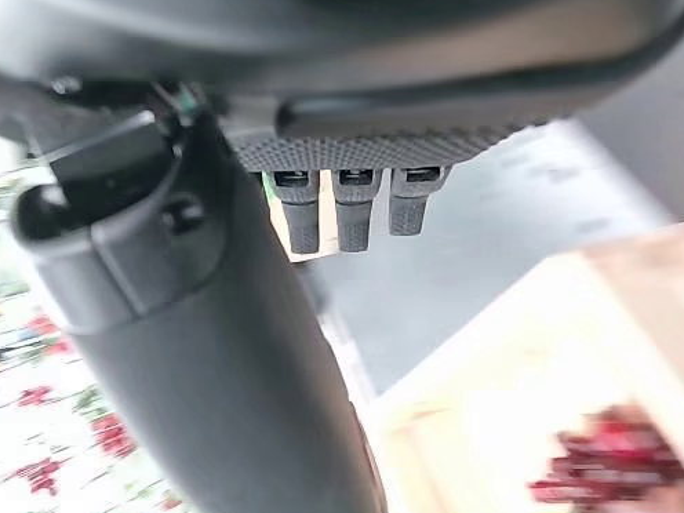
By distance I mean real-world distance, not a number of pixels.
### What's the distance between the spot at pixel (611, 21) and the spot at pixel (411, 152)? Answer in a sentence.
Between the spot at pixel (611, 21) and the spot at pixel (411, 152), the distance is 37 millimetres.

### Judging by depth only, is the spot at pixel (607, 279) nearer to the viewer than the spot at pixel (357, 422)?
Nope

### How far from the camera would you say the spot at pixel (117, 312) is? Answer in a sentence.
The estimated depth of the spot at pixel (117, 312) from the camera is 51 millimetres.

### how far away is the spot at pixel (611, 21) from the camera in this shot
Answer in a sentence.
In this image, the depth of the spot at pixel (611, 21) is roughly 49 millimetres.

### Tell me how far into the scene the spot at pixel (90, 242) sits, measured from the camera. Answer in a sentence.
The depth of the spot at pixel (90, 242) is 47 millimetres.

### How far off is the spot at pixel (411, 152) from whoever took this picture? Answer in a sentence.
The estimated depth of the spot at pixel (411, 152) from the camera is 82 millimetres.

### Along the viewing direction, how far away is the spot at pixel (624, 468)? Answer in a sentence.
From where the picture was taken, the spot at pixel (624, 468) is about 312 millimetres away.

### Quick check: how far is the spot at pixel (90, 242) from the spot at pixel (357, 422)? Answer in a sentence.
The straight-line distance between the spot at pixel (90, 242) and the spot at pixel (357, 422) is 63 millimetres.

